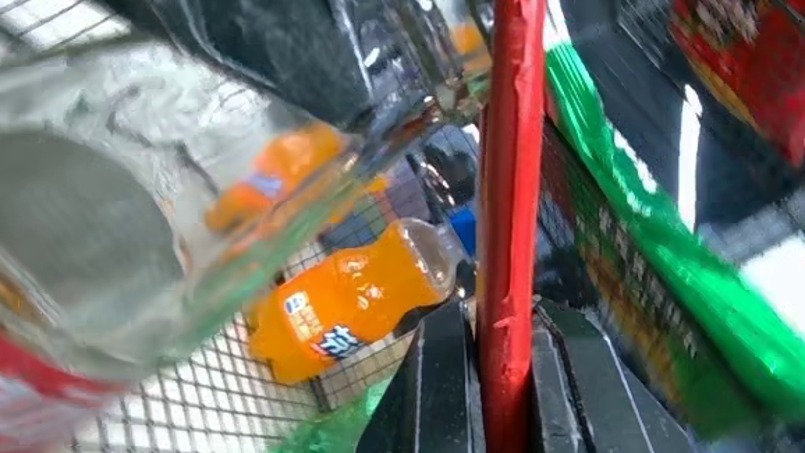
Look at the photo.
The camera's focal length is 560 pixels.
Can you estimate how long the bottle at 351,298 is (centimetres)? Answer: 14.1
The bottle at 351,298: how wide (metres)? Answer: 0.059
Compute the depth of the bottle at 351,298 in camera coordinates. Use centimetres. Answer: 32.6
